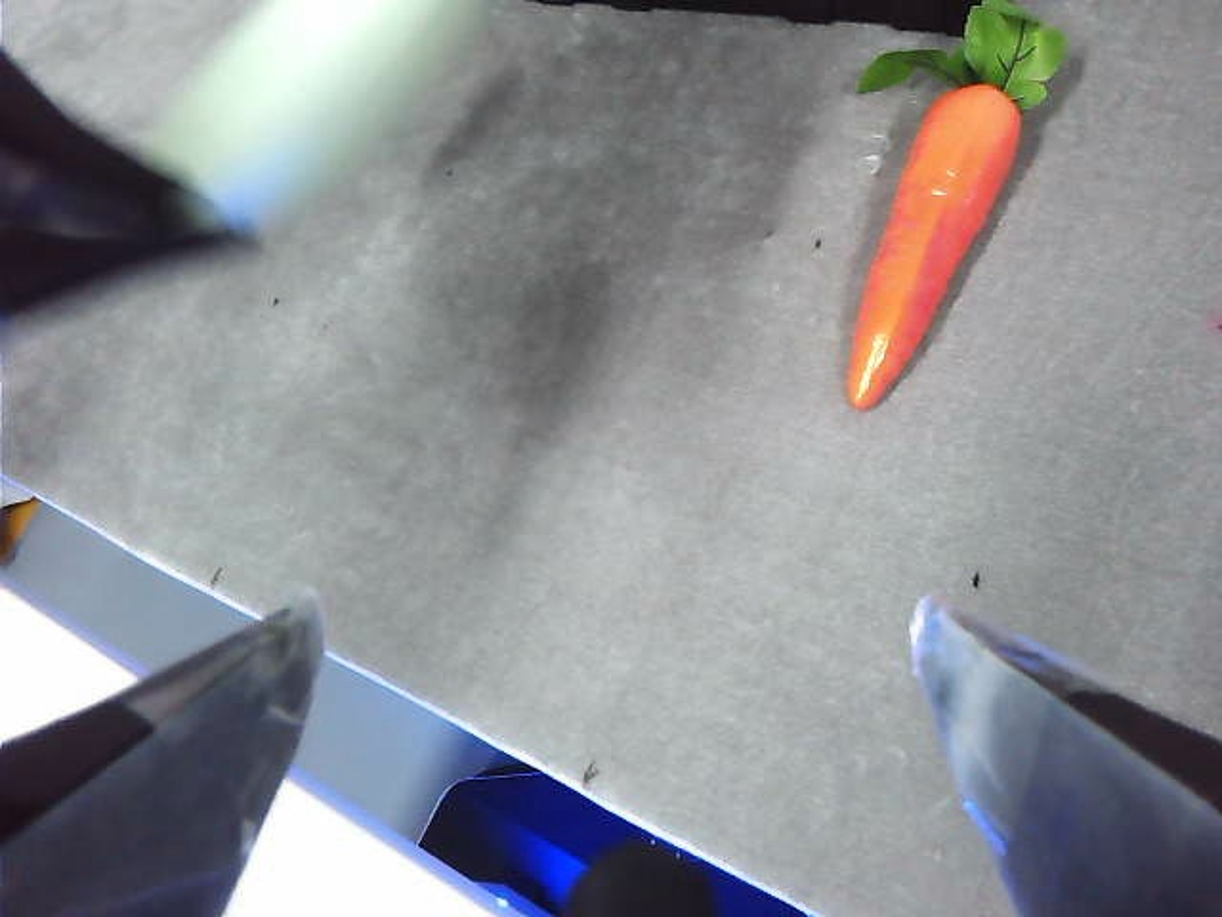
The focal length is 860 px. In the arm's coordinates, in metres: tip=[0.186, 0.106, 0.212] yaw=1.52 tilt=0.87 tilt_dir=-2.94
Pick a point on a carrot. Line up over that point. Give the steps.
Carrot: pixel (961, 157)
Where the gripper would land: (781, 774)
Gap right in the image ≈ 0.092 m
Gap up in the image ≈ 0.224 m
Image right, in the arm's axes = (cos(yaw), sin(yaw)) = (cos(1.52), sin(1.52)) = (0.051, 0.999)
Image up, in the arm's axes = (-sin(yaw), cos(yaw)) = (-0.999, 0.051)
Move = gap right * image right + gap up * image up = 0.092 * (0.051, 0.999) + 0.224 * (-0.999, 0.051) = (-0.219, 0.103) m
Target = tip + move = (0.186, 0.106) + (-0.219, 0.103) = (-0.033, 0.209) m
Length of the move = sqrt((-0.219)^2 + 0.103^2) = 0.242 m
Lined up before moving (within 0.02 m)? 0.242 >= 0.02, so no
